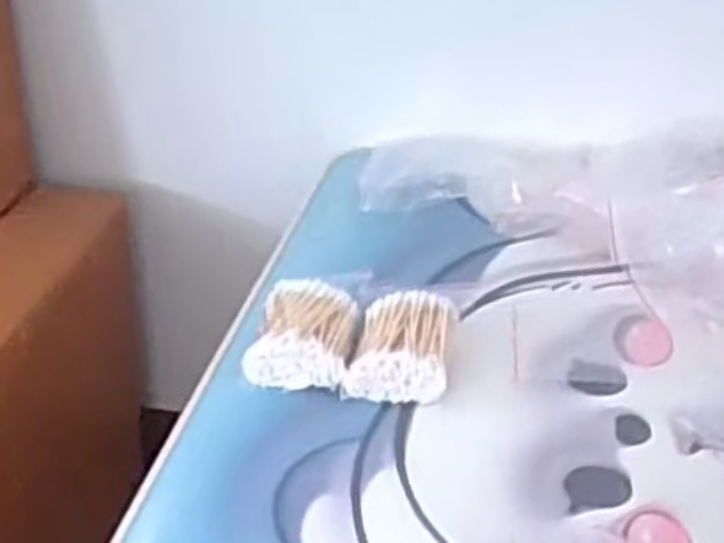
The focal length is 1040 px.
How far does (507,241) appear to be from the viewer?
76.9 cm

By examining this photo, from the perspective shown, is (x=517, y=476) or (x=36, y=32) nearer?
(x=517, y=476)

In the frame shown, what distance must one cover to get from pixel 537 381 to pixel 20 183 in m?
0.525

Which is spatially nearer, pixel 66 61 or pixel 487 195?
pixel 487 195

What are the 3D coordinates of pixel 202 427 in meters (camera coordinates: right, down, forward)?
(-0.093, 0.091, 0.615)

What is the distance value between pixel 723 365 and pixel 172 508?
34.0 centimetres

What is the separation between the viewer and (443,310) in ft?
2.111

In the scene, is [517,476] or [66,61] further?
[66,61]

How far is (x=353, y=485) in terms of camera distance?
0.574m

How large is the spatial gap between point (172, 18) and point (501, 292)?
0.429 m

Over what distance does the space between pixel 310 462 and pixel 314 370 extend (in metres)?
0.059

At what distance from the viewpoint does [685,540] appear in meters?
0.533

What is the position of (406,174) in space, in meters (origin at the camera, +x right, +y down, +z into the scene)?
(0.036, -0.078, 0.836)

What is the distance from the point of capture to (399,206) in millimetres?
811

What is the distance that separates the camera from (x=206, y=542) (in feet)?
1.790

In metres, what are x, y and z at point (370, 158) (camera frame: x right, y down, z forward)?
(0.007, -0.093, 0.860)

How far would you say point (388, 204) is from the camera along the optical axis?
80.8 centimetres

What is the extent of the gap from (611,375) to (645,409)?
0.033 m

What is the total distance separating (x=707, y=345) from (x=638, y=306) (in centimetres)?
5.5

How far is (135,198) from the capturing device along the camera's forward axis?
3.262 ft

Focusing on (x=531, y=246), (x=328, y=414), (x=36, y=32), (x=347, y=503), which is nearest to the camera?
(x=347, y=503)

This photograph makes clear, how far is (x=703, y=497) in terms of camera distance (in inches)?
22.17

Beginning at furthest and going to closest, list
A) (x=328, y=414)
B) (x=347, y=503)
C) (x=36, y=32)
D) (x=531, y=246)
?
(x=36, y=32)
(x=531, y=246)
(x=328, y=414)
(x=347, y=503)
